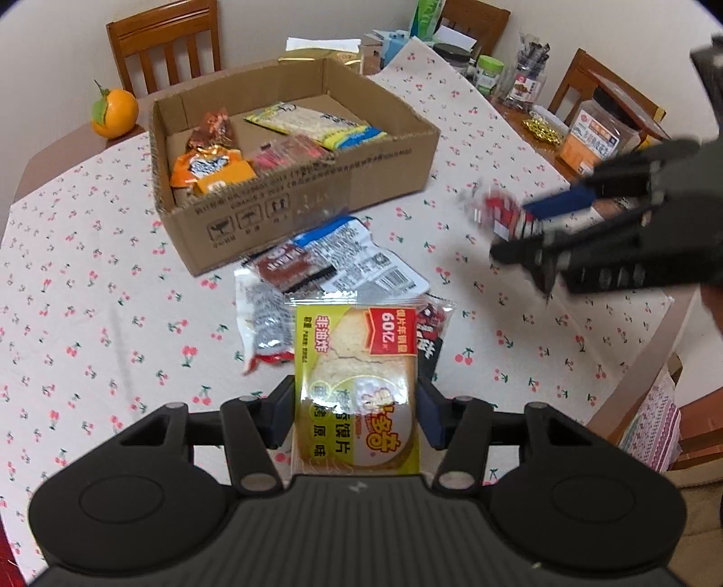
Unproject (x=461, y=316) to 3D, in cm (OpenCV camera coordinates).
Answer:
(8.7, 1.1, 27.2)

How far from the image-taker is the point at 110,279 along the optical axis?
256 mm

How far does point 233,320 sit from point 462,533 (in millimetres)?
238

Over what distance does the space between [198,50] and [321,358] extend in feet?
4.110

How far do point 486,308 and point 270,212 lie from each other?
19.8cm

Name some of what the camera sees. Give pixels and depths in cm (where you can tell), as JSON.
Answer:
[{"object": "cherry-print tablecloth", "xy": [91, 316], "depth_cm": 23.5}, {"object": "orange fruit", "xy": [115, 113], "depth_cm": 33.8}, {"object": "red packet", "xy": [495, 211]}, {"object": "brown shiny packet", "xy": [212, 129], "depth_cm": 32.2}, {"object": "orange packet", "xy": [210, 169]}, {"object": "open cardboard box", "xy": [362, 181], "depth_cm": 28.2}]

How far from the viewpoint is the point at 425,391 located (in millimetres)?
125

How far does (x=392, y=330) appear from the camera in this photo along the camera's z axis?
0.145m

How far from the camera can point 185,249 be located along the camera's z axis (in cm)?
23.2

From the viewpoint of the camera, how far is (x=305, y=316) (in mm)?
146

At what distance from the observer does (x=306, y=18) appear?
947 millimetres

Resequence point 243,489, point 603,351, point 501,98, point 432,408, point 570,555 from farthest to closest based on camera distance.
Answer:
point 501,98 > point 603,351 > point 432,408 > point 243,489 > point 570,555

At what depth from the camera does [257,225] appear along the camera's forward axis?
0.260 m

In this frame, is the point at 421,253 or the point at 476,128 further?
the point at 476,128

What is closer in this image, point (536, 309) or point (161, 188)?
point (161, 188)

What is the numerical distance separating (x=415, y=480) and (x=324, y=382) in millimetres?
81

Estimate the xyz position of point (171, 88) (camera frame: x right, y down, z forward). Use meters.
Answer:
(-0.351, -0.405, 0.467)

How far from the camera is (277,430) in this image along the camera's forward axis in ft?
0.345
